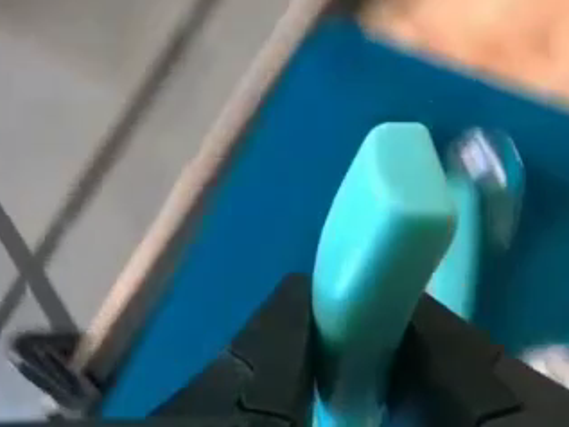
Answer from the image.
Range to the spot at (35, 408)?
That's 1.586 m.
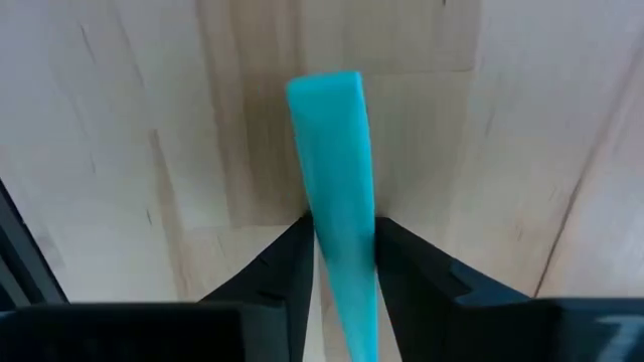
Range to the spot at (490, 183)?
That's 0.094 m.
